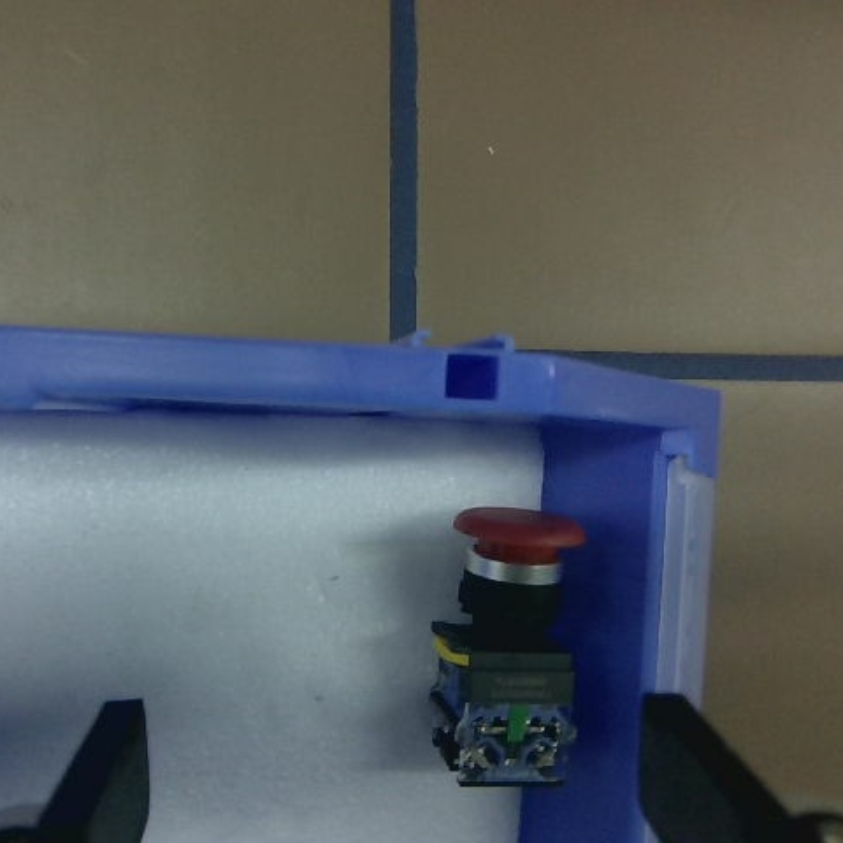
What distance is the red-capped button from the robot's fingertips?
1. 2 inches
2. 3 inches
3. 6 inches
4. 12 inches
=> 2
